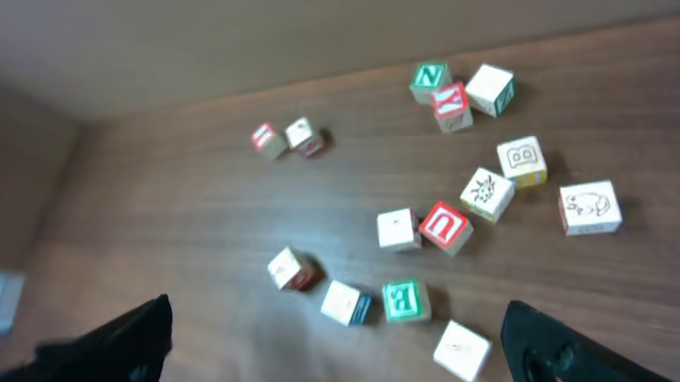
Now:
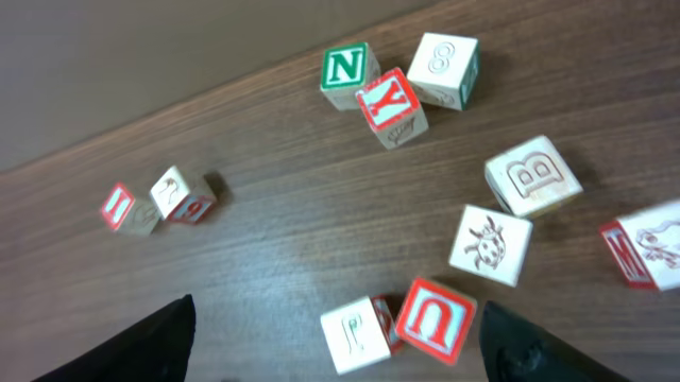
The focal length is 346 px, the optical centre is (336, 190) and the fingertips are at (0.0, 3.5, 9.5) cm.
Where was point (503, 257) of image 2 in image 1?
[490, 197]
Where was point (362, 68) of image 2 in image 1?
[440, 79]
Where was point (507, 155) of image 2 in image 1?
[510, 143]
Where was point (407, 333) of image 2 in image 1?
[425, 230]
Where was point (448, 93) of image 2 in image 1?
[488, 104]
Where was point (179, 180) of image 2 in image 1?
[306, 126]
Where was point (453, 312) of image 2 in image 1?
[454, 222]
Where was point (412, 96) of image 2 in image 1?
[465, 101]
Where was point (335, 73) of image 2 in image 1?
[421, 79]
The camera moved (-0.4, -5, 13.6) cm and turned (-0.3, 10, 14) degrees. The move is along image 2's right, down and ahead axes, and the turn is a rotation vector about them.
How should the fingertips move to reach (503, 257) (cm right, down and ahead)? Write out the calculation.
Match in image 1: (490, 197)
Lens distortion: small
With the camera's turn undone = (490, 197) rotated by (0.3, -10, -14) degrees = (420, 167)
Shift in y = 167 − 257 = -90 px
Pixels from centre = 167 − 190 = -23 px
Depth = (focal length × move down − pixels from centre × move ahead) ÷ shift = (346 × (-5) − (-23) × 13.6) ÷ (-90) = (-1730 − (-312.8)) ÷ (-90) = -1417.2 ÷ (-90) = 15.7 cm
Right of the camera = (x − centre x) × depth ÷ focal length = (503 − 336) × 15.7 ÷ 346 = 7.6 cm
Down from the camera = (y − centre y) × depth ÷ focal length = (257 − 190) × 15.7 ÷ 346 = 3.0 cm
Offset = (right, down, depth) − fingertips = (7.6, 3.0, 15.7) − (0.0, 3.5, 9.5) = (7.6, -0.5, 6.2) cm
Between the fingers? no
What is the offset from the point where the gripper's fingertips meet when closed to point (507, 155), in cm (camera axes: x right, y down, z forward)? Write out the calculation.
Match in image 1: (510, 143)
Lens distortion: small
With the camera's turn undone = (510, 143) rotated by (0.3, -10, -14) degrees = (425, 113)
Shift in x = 425 − 507 = -82 px
Pixels from centre = 425 − 336 = 89 px
Depth = (focal length × move right − pixels from centre × move ahead) ÷ shift = (346 × (-0.4) − 89 × 13.6) ÷ (-82) = (-138.4 − 1210.4) ÷ (-82) = -1348.8 ÷ (-82) = 16.4 cm
Right of the camera = (x − centre x) × depth ÷ focal length = (507 − 336) × 16.4 ÷ 346 = 8.1 cm
Down from the camera = (y − centre y) × depth ÷ focal length = (155 − 190) × 16.4 ÷ 346 = -1.7 cm
Offset = (right, down, depth) − fingertips = (8.1, -1.7, 16.4) − (0.0, 3.5, 9.5) = (8.1, -5.2, 6.9) cm
Between the fingers? no
